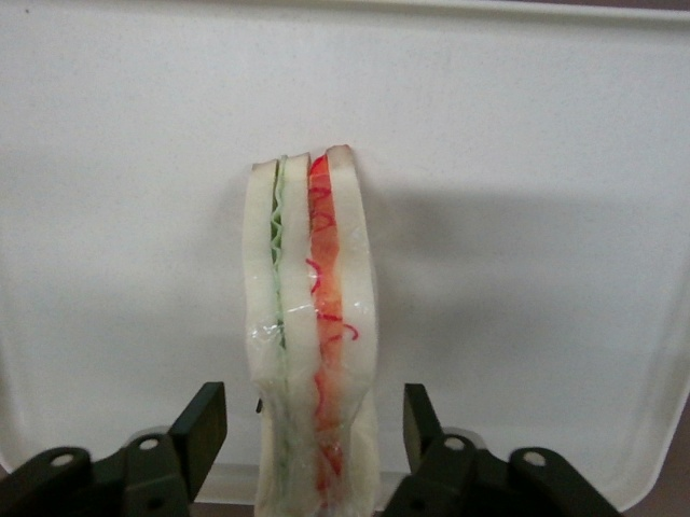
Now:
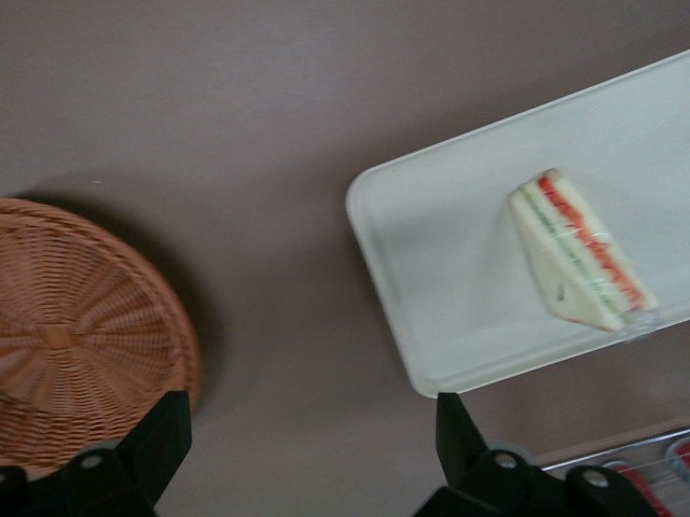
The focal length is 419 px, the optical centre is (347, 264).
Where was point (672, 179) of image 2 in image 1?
[556, 266]
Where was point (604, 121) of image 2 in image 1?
[469, 98]
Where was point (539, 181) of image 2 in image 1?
[314, 162]
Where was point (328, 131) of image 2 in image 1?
out of view
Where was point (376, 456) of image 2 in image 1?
out of view
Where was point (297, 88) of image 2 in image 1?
out of view
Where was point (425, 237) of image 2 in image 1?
[73, 186]
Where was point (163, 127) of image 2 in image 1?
out of view
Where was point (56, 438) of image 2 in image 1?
out of view
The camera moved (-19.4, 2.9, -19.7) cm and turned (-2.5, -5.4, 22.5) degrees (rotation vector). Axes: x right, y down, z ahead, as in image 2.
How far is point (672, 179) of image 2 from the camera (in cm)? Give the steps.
In image 1: (556, 266)
Lens distortion: small
Without the rotation = (556, 266) rotated by (2.5, 5.4, -22.5) degrees = (588, 155)
Disparity in x = 588 - 672 = -84 px
Pixels from centre = 588 - 347 = 241 px
Depth = (focal length × move right - pixels from centre × move ahead) / disparity = (419 × (-19.4) - 241 × (-19.7)) / (-84) = (-8128.6 - (-4747.7)) / (-84) = -3380.9 / (-84) = 40.2 cm
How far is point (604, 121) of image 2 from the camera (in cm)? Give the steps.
In image 1: (469, 98)
Lens distortion: small
Without the rotation = (469, 98) rotated by (2.5, 5.4, -22.5) degrees = (434, 29)
Disparity in x = 434 - 604 = -170 px
Pixels from centre = 434 - 347 = 87 px
Depth = (focal length × move right - pixels from centre × move ahead) / disparity = (419 × (-19.4) - 87 × (-19.7)) / (-170) = (-8128.6 - (-1713.9)) / (-170) = -6414.7 / (-170) = 37.7 cm
